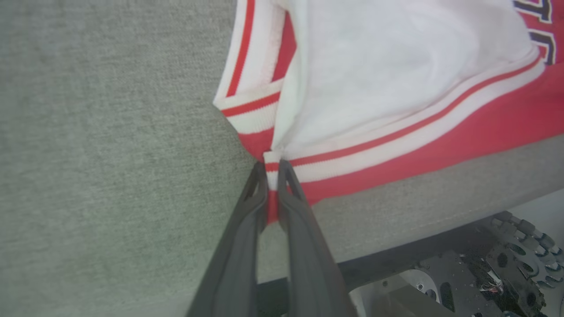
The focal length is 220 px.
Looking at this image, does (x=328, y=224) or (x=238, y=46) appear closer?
(x=238, y=46)

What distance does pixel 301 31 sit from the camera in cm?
9.3

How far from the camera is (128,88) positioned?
9.0cm

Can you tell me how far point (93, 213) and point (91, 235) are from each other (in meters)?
0.010

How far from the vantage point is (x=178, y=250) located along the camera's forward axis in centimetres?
10.1

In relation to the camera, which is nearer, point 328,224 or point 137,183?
point 137,183

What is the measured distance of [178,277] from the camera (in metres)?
0.103

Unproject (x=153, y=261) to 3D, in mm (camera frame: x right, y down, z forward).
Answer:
(-60, 52, 99)

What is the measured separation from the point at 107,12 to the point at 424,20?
14.7 cm

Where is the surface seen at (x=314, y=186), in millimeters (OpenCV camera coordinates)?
(17, 18, 109)

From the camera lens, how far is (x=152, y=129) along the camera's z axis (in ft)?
0.304

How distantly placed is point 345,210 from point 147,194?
3.88 inches

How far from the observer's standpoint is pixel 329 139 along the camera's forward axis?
0.108 m

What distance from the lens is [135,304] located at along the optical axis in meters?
0.102

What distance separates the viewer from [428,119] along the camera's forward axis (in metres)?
0.113

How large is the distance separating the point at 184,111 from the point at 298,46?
0.057 metres

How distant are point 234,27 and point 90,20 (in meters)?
0.060

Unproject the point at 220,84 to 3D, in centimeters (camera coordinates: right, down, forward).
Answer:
(-2.7, -3.0, 9.5)

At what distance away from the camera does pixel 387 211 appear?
0.123 metres

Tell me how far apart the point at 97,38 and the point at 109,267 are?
0.102m
